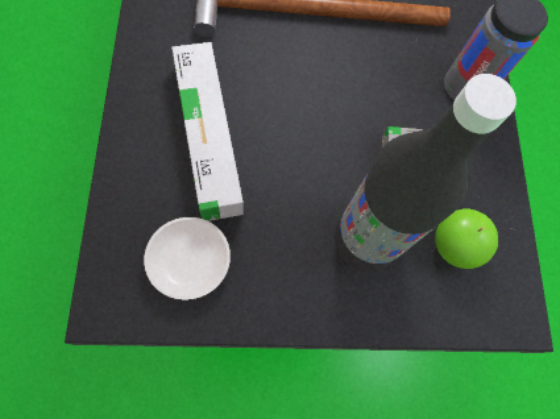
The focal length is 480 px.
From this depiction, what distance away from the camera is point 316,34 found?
2.116 feet

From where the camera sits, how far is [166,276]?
1.711 ft

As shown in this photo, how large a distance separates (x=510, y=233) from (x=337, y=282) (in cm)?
21.9

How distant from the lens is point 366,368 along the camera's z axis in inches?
48.52

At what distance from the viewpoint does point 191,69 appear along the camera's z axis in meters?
0.566

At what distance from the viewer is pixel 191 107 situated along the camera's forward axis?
1.802 feet

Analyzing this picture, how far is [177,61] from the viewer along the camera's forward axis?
22.35 inches

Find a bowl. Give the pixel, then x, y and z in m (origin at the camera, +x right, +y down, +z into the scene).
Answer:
[187,258], at (-0.100, 0.053, 0.530)

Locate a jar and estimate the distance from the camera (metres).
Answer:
(498, 40), 0.508 metres

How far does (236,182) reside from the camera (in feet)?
1.716

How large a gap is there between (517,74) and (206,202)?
4.683 feet

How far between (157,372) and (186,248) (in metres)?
0.778

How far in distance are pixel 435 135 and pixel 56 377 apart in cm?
116.5

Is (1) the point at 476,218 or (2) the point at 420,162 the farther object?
(1) the point at 476,218

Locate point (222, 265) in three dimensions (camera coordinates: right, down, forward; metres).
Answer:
(-0.062, 0.060, 0.522)

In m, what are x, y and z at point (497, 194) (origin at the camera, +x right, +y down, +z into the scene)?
(0.266, -0.019, 0.586)

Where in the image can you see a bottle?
[420,178]

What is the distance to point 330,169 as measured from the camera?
0.581 meters

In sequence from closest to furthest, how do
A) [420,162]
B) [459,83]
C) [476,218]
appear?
[420,162] → [476,218] → [459,83]

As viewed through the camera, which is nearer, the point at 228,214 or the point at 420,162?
the point at 420,162

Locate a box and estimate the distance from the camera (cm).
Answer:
(207,132), 54.0 cm
